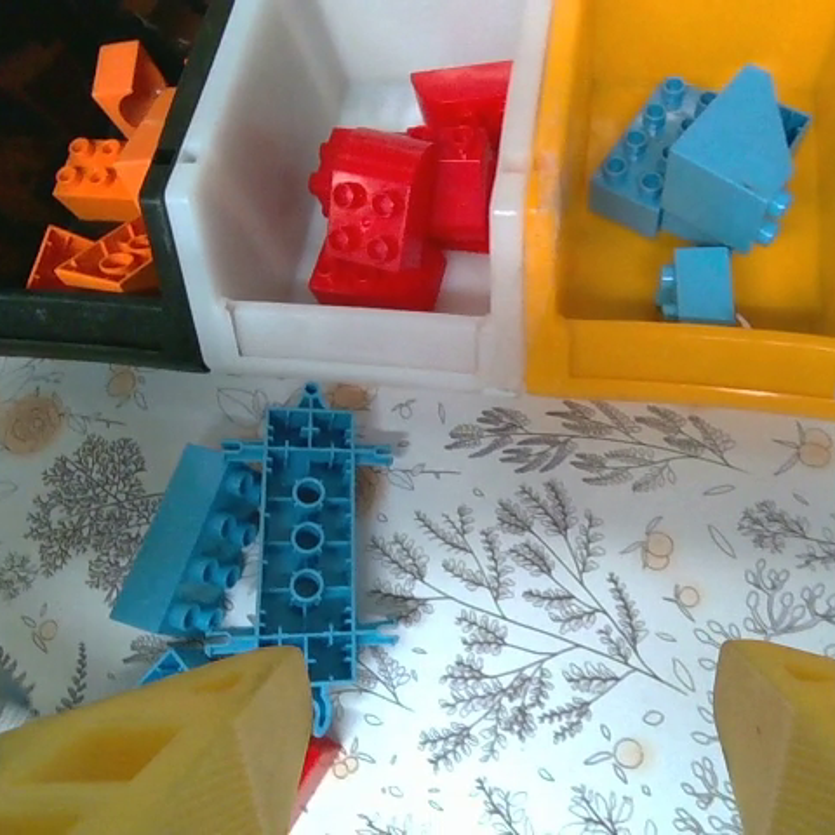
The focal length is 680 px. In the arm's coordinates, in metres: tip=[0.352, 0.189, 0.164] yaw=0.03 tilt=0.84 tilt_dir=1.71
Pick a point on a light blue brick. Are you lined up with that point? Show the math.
Light blue brick: pixel (694, 287)
Going straight down, the gripper lands at: (567, 691)
Error right in the picture ≈ 0.053 m
Error up in the picture ≈ 0.129 m
Picture right, in the arm's axes = (cos(yaw), sin(yaw)) = (cos(0.03), sin(0.03)) = (1.000, 0.030)
Picture up, in the arm's axes = (-sin(yaw), cos(yaw)) = (-0.030, 1.000)
Move = error right × picture right + error up × picture up = 0.053 × (1.000, 0.030) + 0.129 × (-0.030, 1.000) = (0.049, 0.131) m
New position = tip + move = (0.352, 0.189) + (0.049, 0.131) = (0.401, 0.320) m
Length of the move = √(0.049² + 0.131²) = 0.140 m
Lined up (within 0.02 m)? 0.140 ≥ 0.02, so no
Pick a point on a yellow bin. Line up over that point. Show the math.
Yellow bin: pixel (834, 296)
Going straight down, the gripper lands at: (567, 691)
Error right in the picture ≈ 0.107 m
Error up in the picture ≈ 0.133 m
Picture right, in the arm's axes = (cos(yaw), sin(yaw)) = (cos(0.03), sin(0.03)) = (1.000, 0.030)
Picture up, in the arm's axes = (-sin(yaw), cos(yaw)) = (-0.030, 1.000)
Move = error right × picture right + error up × picture up = 0.107 × (1.000, 0.030) + 0.133 × (-0.030, 1.000) = (0.103, 0.136) m
New position = tip + move = (0.352, 0.189) + (0.103, 0.136) = (0.455, 0.325) m
Length of the move = √(0.103² + 0.136²) = 0.171 m
Lined up to begin with (within 0.02 m)? 0.171 ≥ 0.02, so no
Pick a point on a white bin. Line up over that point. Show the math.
White bin: pixel (303, 68)
Going straight down, the gripper lands at: (567, 691)
Error right in the picture ≈ -0.098 m
Error up in the picture ≈ 0.249 m
Picture right, in the arm's axes = (cos(yaw), sin(yaw)) = (cos(0.03), sin(0.03)) = (1.000, 0.030)
Picture up, in the arm's axes = (-sin(yaw), cos(yaw)) = (-0.030, 1.000)
Move = error right × picture right + error up × picture up = -0.098 × (1.000, 0.030) + 0.249 × (-0.030, 1.000) = (-0.105, 0.246) m
New position = tip + move = (0.352, 0.189) + (-0.105, 0.246) = (0.247, 0.435) m
Length of the move = √((-0.105)² + 0.246²) = 0.267 m
Lined up to begin with (within 0.02 m)? 0.267 ≥ 0.02, so no
